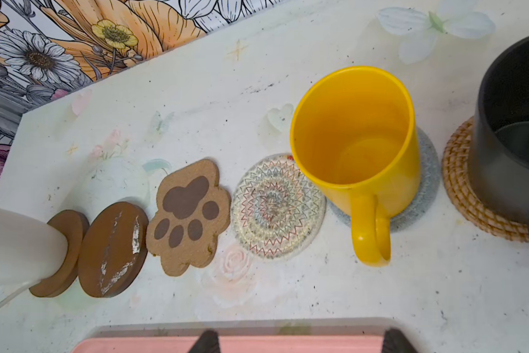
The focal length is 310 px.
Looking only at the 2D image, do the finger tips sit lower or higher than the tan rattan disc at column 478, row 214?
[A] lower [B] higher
[A]

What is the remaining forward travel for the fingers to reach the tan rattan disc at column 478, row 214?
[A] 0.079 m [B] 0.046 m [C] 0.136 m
[C]

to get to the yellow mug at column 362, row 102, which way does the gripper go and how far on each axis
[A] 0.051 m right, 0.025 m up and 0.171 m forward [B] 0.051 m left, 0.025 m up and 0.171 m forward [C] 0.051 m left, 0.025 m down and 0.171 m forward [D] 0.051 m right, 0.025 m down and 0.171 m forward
[A]

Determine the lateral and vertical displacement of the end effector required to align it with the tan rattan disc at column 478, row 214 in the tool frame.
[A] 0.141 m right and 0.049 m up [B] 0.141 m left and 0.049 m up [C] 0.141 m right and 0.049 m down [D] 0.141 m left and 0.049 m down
[C]

